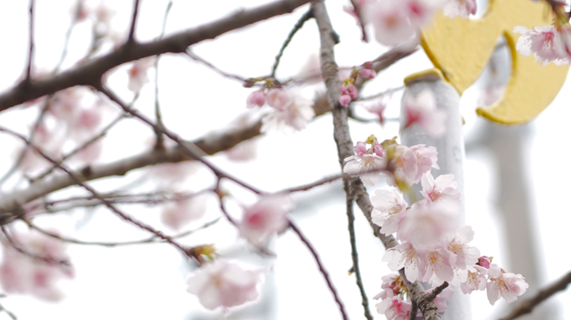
Which is farther away in this picture, the cherry blossom flower @ (224, 284) or the yellow crescent shape @ (487, 30)? Answer: The yellow crescent shape
distance from camera to the point at (448, 147)? Answer: ~485 millimeters
Give me the range from the camera to the point at (422, 176). Answer: ~452 millimeters
How far from the camera would you say the point at (545, 44) is? Answer: ~495 millimeters
Not the pixel distance, the real one: how far is the yellow crescent shape @ (487, 30) from the cherry blossom flower @ (224, 284)? Answer: ~236 millimeters
